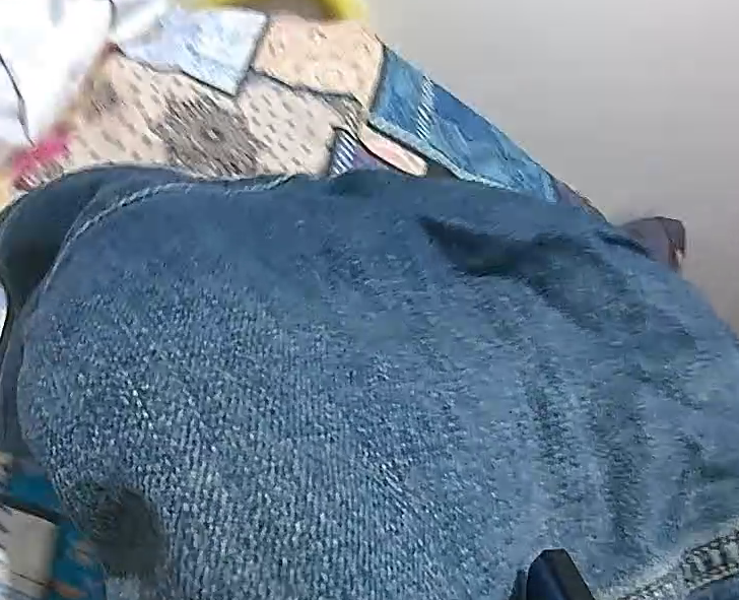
The point at column 724, row 31 is at a depth of 129.8 cm.
The point at column 552, row 71 is at a depth of 142.3 cm.
The point at column 148, row 303 is at a depth of 11.0 cm.
